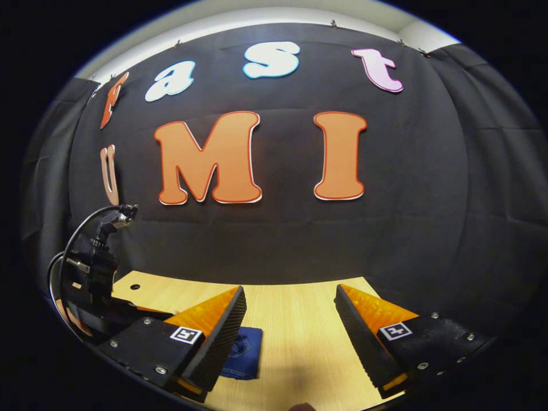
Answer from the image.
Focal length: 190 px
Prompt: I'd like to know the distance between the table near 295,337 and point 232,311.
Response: 41.2 centimeters.

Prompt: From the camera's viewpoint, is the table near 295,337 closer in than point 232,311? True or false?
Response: False.

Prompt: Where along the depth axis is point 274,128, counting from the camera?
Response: 48.2 centimeters.

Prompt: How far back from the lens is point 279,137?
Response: 48.7 centimeters.

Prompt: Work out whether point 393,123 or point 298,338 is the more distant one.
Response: Point 393,123.

